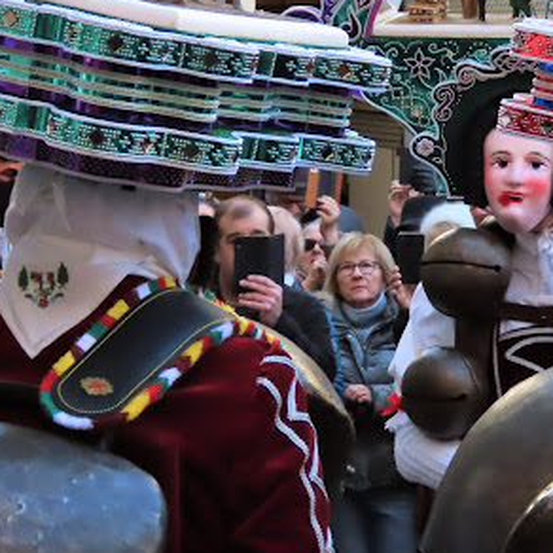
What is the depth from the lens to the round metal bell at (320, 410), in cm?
289.3
